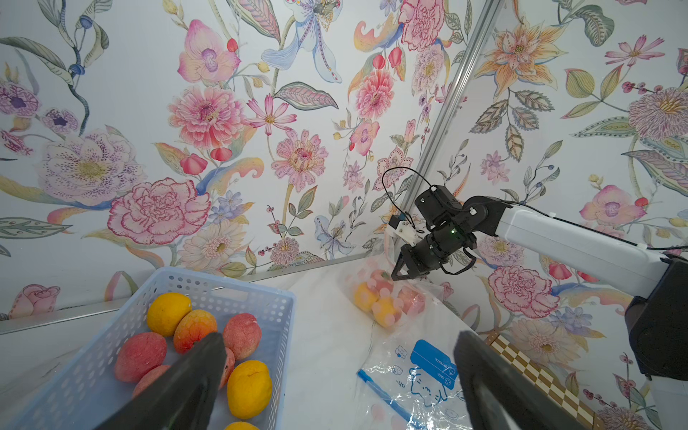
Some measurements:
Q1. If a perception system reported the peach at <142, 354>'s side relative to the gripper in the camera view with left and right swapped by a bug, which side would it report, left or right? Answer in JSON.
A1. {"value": "right"}

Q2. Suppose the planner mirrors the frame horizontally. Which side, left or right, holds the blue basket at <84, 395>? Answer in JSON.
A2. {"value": "right"}

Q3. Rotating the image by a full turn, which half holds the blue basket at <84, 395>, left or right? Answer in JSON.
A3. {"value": "left"}

